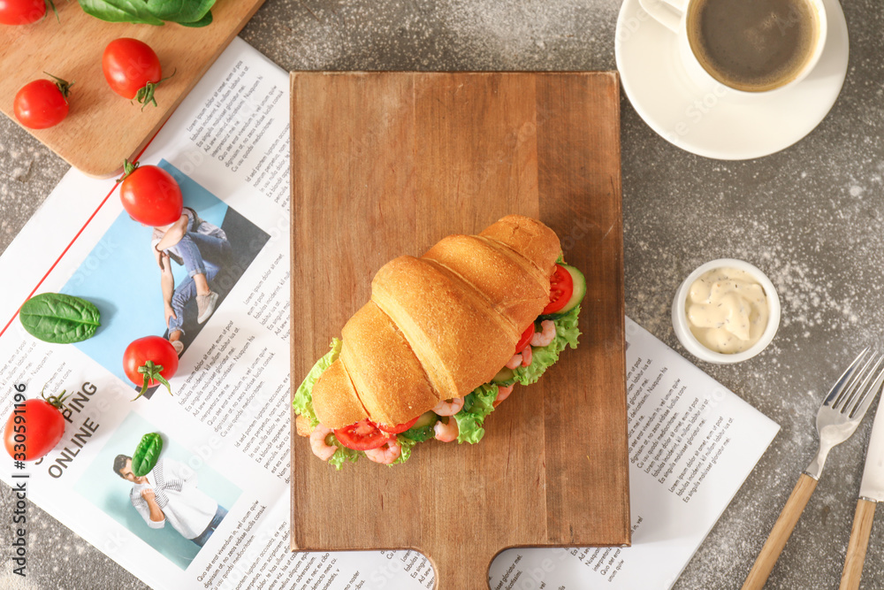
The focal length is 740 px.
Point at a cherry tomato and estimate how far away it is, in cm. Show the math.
Position in the image: (132, 69)
Opposite edges: (112, 41), (156, 104)
Size in the image = √((156 - 112)² + (104 - 41)²) = 77 px
True size ≈ 4.3 cm
Depth = focal length · true size / size in the image = 740 · 4.3 / 77 = 41.3 cm
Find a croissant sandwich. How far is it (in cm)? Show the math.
Position in the image: (441, 342)
Opposite edges: (311, 443), (560, 255)
Size in the image = √((560 - 311)² + (443 - 255)²) = 312 px
True size ≈ 14.9 cm
Depth = focal length · true size / size in the image = 740 · 14.9 / 312 = 35.3 cm
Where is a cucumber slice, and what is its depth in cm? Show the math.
Position in the image: (574, 294)
Opposite edges: (557, 318), (582, 272)
Size in the image = √((582 - 557)² + (318 - 272)²) = 52 px
True size ≈ 2.8 cm
Depth = focal length · true size / size in the image = 740 · 2.8 / 52 = 39.8 cm
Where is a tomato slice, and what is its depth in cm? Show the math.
Position in the image: (361, 435)
Opposite edges: (334, 434), (394, 436)
Size in the image = √((394 - 334)² + (436 - 434)²) = 60 px
True size ≈ 3.1 cm
Depth = focal length · true size / size in the image = 740 · 3.1 / 60 = 38.2 cm
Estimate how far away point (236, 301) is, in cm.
43.7
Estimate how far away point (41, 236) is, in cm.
44.0
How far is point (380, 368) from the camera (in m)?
0.337
